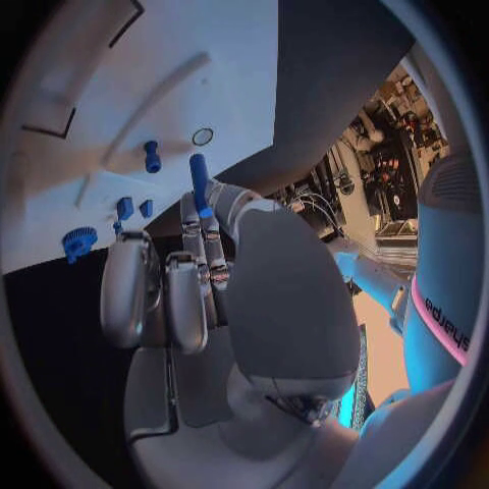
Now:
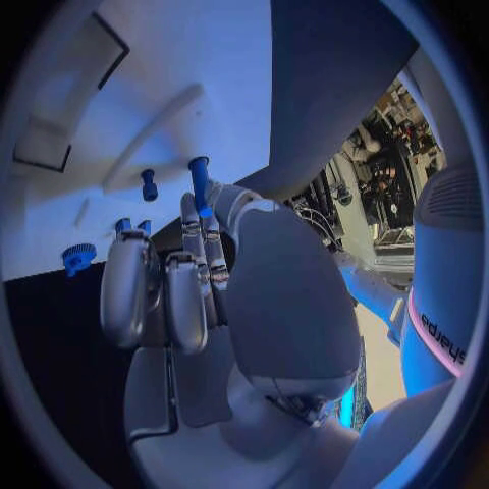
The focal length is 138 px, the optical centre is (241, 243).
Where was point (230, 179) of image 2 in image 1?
[234, 159]
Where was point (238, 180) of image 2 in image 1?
[242, 160]
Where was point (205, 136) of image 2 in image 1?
[209, 107]
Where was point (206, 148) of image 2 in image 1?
[209, 119]
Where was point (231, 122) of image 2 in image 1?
[236, 94]
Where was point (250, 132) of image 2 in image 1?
[254, 107]
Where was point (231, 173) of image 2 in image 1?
[235, 151]
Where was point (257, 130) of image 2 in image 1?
[261, 105]
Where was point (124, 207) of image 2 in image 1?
[126, 183]
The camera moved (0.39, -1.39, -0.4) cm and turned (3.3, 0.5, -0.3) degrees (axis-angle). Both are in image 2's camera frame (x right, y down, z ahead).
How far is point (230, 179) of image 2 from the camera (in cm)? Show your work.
Match in image 1: (234, 159)
Lens distortion: too large to triangulate
Estimated depth: about 20.8 cm
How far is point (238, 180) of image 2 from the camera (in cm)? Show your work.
Match in image 1: (242, 160)
Lens distortion: too large to triangulate
Estimated depth: about 22.6 cm
